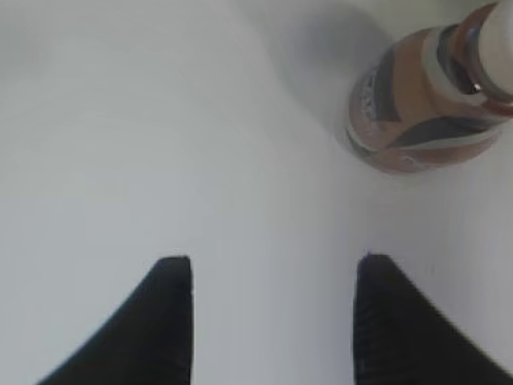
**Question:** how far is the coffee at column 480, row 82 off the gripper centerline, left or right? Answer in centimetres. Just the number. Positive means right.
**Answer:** +6.7

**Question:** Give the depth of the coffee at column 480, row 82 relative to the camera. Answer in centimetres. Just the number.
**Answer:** 21.5

